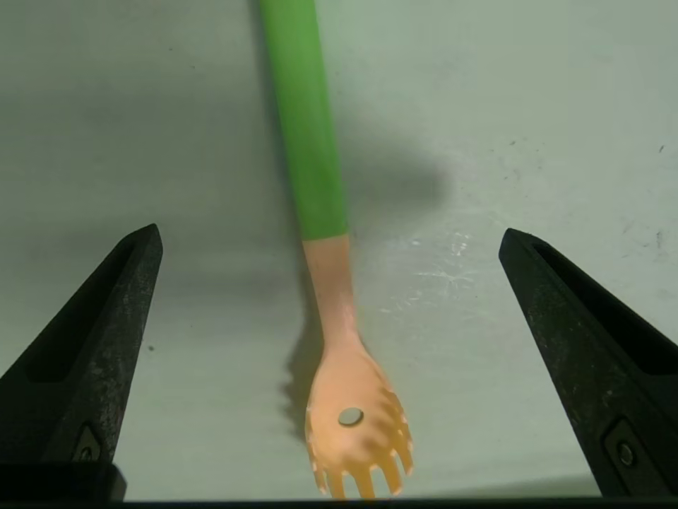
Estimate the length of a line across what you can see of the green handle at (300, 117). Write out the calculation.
Physical span: about 1.4 cm
Opposite edges: (280, 121), (330, 112)
Apparent span = sqrt((330 - 280)^2 + (121 - 112)^2) = 51 px
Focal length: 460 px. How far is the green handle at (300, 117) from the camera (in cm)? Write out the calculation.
Depth = focal length * physical span / apparent span = 460 * 1.4 / 51 = 12.6 cm
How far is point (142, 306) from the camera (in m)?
0.11
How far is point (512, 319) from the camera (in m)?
0.17
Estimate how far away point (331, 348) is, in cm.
14.9
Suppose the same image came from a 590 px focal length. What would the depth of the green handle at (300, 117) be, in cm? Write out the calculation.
Depth = focal length * physical span / apparent span = 590 * 1.4 / 51 = 16.2 cm
